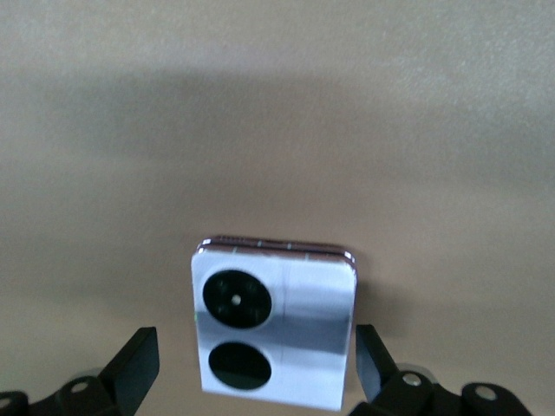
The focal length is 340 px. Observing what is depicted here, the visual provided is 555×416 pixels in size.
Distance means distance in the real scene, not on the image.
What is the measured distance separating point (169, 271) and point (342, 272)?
3.41 inches

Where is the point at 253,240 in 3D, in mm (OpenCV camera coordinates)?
(-12, 14, 154)

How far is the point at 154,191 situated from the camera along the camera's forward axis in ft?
0.51

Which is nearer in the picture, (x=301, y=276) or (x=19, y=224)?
(x=301, y=276)

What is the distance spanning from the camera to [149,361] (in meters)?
0.14

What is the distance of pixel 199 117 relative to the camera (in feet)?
0.46

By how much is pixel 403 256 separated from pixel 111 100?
5.61 inches

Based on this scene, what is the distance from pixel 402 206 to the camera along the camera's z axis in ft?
0.45

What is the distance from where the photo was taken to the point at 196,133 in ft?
0.46

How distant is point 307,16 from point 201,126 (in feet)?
0.19

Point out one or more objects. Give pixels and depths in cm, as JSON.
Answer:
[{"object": "pale-lilac phone", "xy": [275, 333], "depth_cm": 15.1}]

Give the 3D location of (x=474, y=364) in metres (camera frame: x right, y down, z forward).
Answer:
(0.092, 0.074, 0.157)

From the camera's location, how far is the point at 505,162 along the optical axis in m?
0.13

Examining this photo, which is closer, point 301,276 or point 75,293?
point 301,276

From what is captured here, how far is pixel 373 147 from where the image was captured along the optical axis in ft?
0.43

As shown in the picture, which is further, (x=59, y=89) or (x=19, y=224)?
(x=19, y=224)

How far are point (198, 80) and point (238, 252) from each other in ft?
0.24

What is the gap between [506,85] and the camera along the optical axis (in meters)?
0.12
